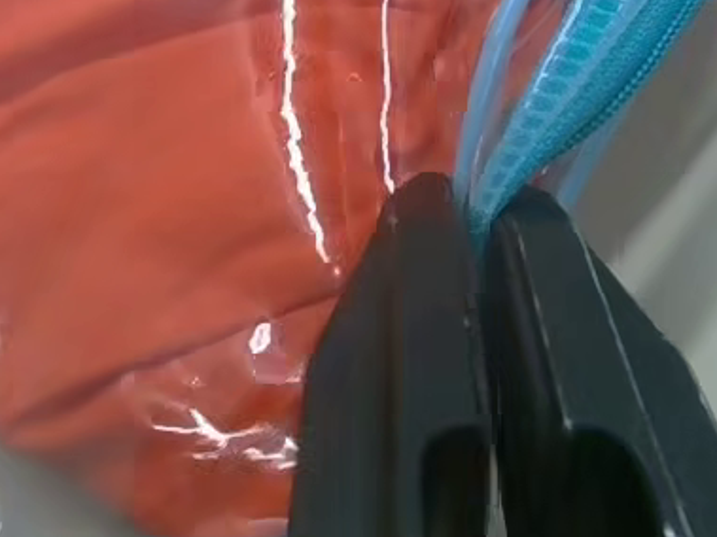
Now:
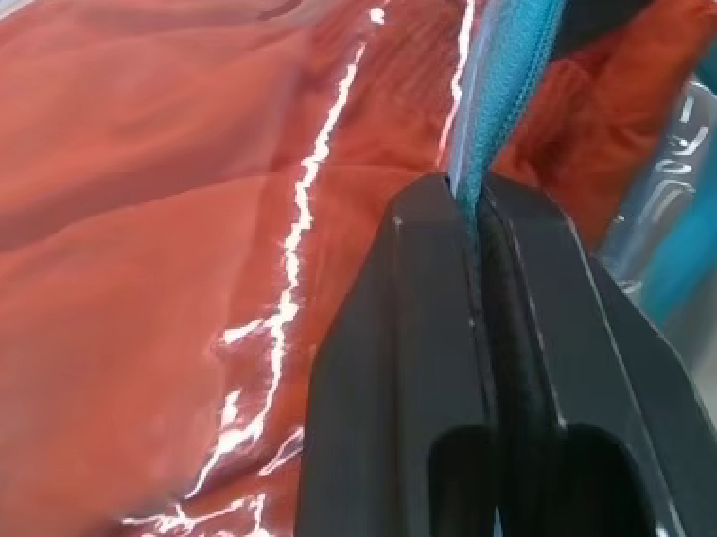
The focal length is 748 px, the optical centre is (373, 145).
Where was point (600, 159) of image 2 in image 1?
out of view
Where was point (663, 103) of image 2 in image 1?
out of view
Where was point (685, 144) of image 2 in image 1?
out of view
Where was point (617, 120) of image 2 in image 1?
out of view
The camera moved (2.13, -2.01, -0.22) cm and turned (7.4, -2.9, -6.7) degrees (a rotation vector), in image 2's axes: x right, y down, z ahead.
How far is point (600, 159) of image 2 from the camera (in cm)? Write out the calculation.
Same point in image 1: out of view, so can't triangulate
Depth ≈ 15.7 cm
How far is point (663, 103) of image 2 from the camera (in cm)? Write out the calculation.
Same point in image 1: out of view, so can't triangulate
Depth ≈ 16.0 cm
